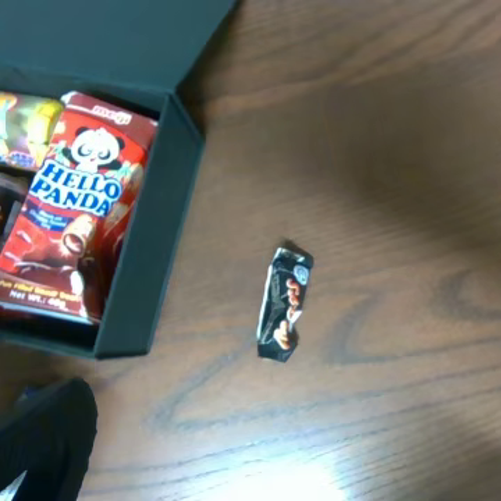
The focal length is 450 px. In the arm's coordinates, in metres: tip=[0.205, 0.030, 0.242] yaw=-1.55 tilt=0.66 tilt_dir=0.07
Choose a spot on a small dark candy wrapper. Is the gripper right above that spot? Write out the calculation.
Small dark candy wrapper: at (291, 265)
Spot straight below the gripper: (328, 372)
Gap right in the picture ~ -0.027 m
Gap up in the picture ~ 0.079 m
Picture right, in the arm's axes = (cos(yaw), sin(yaw)) = (cos(-1.55), sin(-1.55)) = (0.021, -1.000)
Picture up, in the arm's axes = (-sin(yaw), cos(yaw)) = (1.000, 0.021)
Move = gap right * picture right + gap up * picture up = -0.027 * (0.021, -1.000) + 0.079 * (1.000, 0.021) = (0.078, 0.029) m
Goal = tip + move = (0.205, 0.030) + (0.078, 0.029) = (0.283, 0.059) m
Length of the move = sqrt(0.078**2 + 0.029**2) = 0.083 m
Lined up (within 0.02 m)? 0.083 >= 0.02, so no
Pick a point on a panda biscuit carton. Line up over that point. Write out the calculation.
Panda biscuit carton: at (49, 277)
Spot straight below the gripper: (328, 372)
Gap right in the picture ~ -0.160 m
Gap up in the picture ~ 0.055 m
Picture right, in the arm's axes = (cos(yaw), sin(yaw)) = (cos(-1.55), sin(-1.55)) = (0.021, -1.000)
Picture up, in the arm's axes = (-sin(yaw), cos(yaw)) = (1.000, 0.021)
Move = gap right * picture right + gap up * picture up = -0.160 * (0.021, -1.000) + 0.055 * (1.000, 0.021) = (0.052, 0.161) m
Goal = tip + move = (0.205, 0.030) + (0.052, 0.161) = (0.257, 0.191) m
Length of the move = sqrt(0.052**2 + 0.161**2) = 0.169 m
Lined up to begin with (within 0.02 m)? 0.169 >= 0.02, so no
